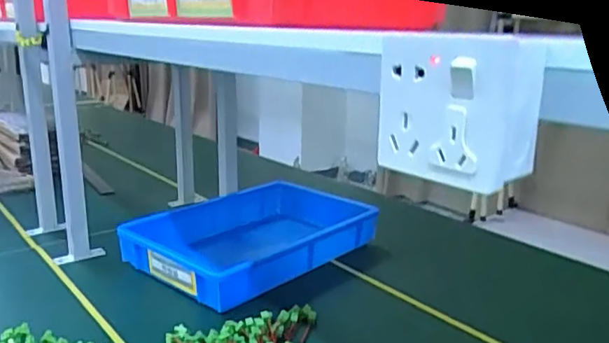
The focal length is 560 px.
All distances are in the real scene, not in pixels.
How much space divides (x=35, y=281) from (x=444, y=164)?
0.848 meters

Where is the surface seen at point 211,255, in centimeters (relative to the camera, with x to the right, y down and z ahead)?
(-19.1, 17.1, 113.7)

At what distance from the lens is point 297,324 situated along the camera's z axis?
2.686 feet

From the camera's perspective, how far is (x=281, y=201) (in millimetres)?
1251

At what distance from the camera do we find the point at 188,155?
6.812ft

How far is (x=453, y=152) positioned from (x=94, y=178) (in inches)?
47.10

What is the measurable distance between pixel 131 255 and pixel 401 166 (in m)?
0.704

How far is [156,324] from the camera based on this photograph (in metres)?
0.944

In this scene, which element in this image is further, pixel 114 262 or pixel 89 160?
pixel 89 160

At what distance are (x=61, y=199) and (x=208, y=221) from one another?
277mm

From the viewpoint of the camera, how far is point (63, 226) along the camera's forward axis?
107.3cm

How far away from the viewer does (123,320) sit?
0.979 metres

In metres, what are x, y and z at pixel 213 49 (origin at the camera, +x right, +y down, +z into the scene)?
(-0.089, -0.120, 0.548)

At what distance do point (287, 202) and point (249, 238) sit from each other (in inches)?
4.82

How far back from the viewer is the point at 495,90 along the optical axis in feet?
0.981

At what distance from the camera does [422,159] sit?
13.48 inches

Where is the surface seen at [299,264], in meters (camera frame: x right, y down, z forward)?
(-0.008, 0.161, 0.964)

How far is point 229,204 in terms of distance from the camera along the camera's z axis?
116.4cm

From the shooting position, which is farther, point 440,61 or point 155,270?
point 155,270

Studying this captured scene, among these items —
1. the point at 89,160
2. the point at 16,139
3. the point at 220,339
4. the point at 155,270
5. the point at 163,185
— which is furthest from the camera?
the point at 89,160

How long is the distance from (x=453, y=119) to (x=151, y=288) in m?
0.756

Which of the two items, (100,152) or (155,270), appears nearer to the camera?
(155,270)

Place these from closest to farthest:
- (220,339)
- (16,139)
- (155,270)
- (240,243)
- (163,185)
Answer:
(220,339), (155,270), (240,243), (16,139), (163,185)
